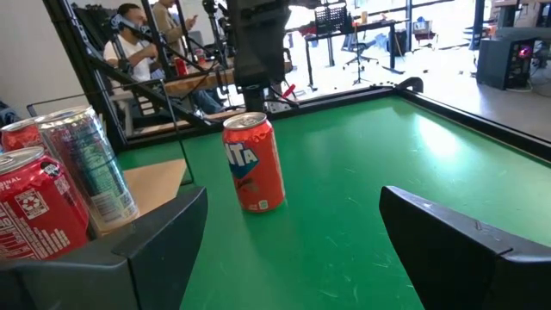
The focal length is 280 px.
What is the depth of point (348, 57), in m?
3.750
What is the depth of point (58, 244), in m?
0.219
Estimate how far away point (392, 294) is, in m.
0.230
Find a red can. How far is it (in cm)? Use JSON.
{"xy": [247, 136], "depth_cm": 32.8}
